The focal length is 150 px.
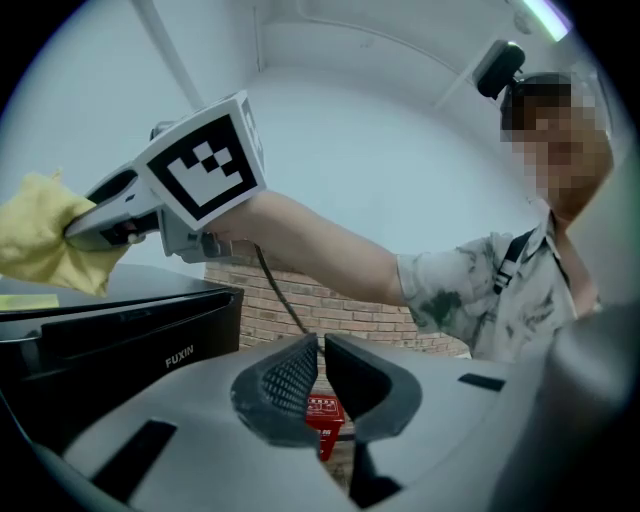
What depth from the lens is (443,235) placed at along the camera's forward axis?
2.556 feet

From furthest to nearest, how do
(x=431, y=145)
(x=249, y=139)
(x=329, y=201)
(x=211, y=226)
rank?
1. (x=431, y=145)
2. (x=329, y=201)
3. (x=211, y=226)
4. (x=249, y=139)

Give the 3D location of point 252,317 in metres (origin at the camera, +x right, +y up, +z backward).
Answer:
(-0.373, -0.338, -0.769)

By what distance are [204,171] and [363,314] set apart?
2.999 feet

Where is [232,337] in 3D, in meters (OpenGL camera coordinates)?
(-0.188, -0.175, -0.277)

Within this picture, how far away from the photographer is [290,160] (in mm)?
691

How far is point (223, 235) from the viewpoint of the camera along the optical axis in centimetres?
15.1

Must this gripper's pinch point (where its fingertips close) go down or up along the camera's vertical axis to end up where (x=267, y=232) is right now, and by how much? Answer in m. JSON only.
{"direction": "up", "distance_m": 0.081}

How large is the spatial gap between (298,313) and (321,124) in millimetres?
1117

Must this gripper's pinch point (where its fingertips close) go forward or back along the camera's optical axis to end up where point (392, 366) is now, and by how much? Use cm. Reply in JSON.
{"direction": "back", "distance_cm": 5.4}

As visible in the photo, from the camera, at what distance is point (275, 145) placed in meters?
0.691

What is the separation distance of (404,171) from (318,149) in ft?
1.712

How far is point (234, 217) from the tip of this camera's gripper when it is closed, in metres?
0.131

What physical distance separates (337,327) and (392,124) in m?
1.394

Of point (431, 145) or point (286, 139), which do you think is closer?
point (286, 139)

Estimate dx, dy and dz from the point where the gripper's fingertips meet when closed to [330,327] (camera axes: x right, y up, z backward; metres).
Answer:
(0.055, -0.348, -0.699)

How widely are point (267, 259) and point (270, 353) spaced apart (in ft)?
2.551

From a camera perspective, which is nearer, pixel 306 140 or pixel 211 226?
pixel 211 226

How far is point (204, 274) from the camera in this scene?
0.761m

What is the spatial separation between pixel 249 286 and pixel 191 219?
78.0 centimetres

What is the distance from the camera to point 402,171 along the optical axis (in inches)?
29.99

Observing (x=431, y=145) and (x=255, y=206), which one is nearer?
(x=255, y=206)

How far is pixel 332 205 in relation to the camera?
2.292ft

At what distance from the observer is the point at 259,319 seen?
2.532ft

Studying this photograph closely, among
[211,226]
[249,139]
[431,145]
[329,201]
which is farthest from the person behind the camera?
[431,145]

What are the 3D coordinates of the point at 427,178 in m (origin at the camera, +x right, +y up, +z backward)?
(0.695, 0.507, -0.783)

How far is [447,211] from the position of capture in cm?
78.9
